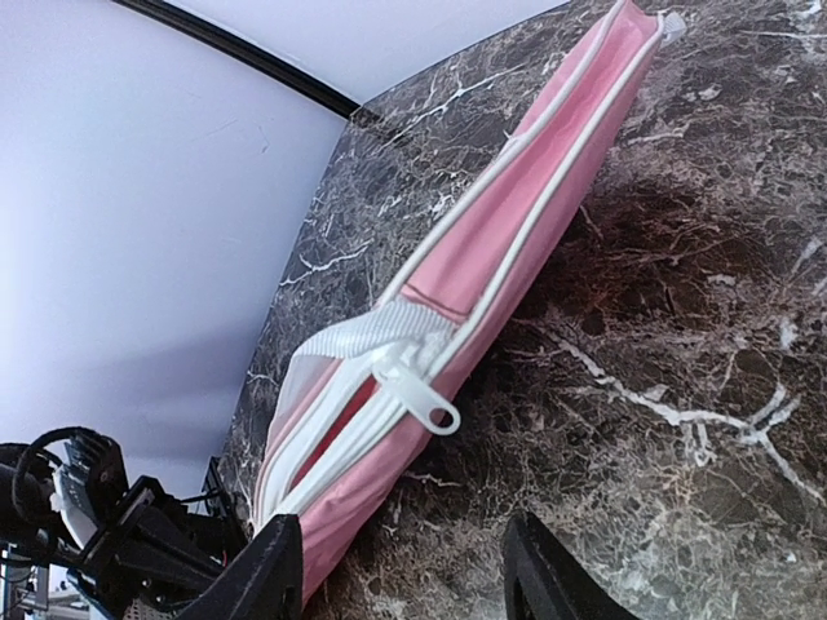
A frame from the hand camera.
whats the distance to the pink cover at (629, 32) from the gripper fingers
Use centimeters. About 16.2 centimeters
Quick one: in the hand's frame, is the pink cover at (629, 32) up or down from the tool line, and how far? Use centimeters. Up 12.1 centimeters
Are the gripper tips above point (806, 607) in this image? Yes
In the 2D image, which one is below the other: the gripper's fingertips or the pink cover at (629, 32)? The gripper's fingertips
